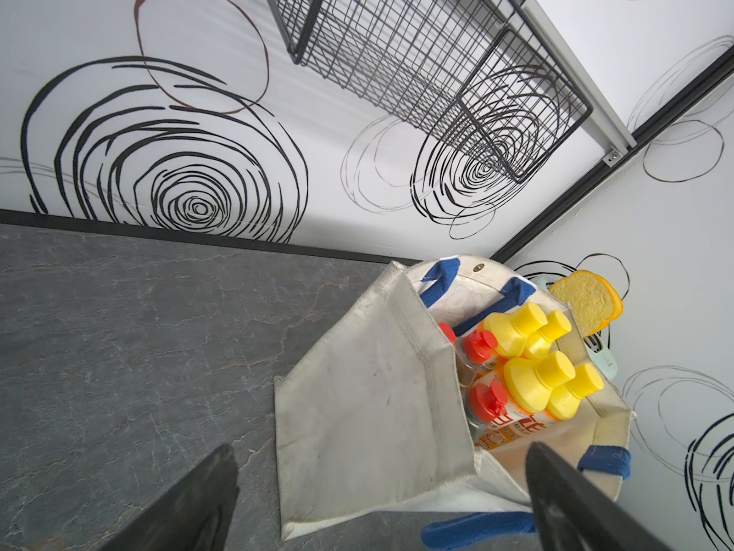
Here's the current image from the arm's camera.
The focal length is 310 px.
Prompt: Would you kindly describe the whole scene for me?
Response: An open, light-coloured fabric bag with blue handles lies on a dark grey, stone-like surface, holding several bottles with yellow or red tops. Behind it are white walls decorated with swirling black circles, and a dark wire basket hangs above. Two blurry dark gripper fingers appear along the bottom edge.

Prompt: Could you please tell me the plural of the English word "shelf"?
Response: Shelves

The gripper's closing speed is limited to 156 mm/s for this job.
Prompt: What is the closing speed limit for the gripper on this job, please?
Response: The gripper's closing speed limit is 156 mm/s.

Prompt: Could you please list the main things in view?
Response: Fabric bag, bottles, wire basket, patterned walls, dark surface, yellow sponge-like item, gripper fingers

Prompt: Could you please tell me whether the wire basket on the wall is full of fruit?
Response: No, there is no fruit visible in the wire basket.

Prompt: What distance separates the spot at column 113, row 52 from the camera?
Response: 30.3 centimeters.

